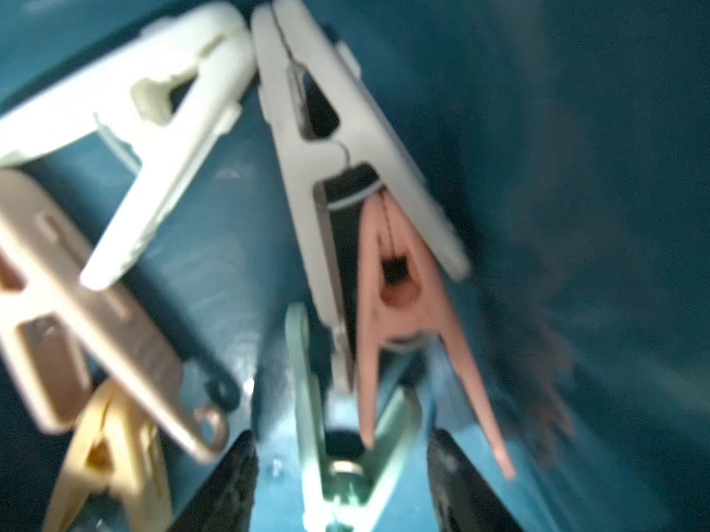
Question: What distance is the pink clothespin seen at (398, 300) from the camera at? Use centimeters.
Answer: approx. 7.4cm

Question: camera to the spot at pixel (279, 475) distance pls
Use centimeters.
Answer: approx. 10.3cm

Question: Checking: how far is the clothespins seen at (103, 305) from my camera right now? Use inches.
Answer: approx. 2.8in

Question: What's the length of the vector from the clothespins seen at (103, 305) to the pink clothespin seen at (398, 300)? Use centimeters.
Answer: approx. 6.7cm

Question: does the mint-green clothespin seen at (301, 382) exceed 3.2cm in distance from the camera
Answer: yes

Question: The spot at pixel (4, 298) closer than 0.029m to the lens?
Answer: no

